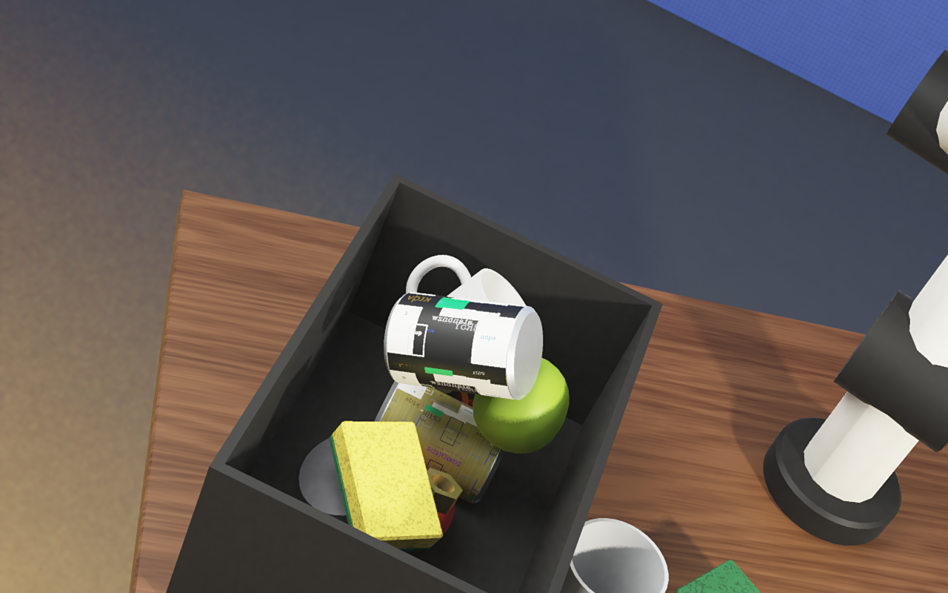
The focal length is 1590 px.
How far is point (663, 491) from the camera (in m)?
1.465
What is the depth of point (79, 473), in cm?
226.4
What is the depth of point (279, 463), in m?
1.339
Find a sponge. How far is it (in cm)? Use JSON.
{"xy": [386, 483], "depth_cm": 121.3}
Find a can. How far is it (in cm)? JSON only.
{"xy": [464, 345], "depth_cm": 122.6}
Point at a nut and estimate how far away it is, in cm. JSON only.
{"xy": [444, 490], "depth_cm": 128.1}
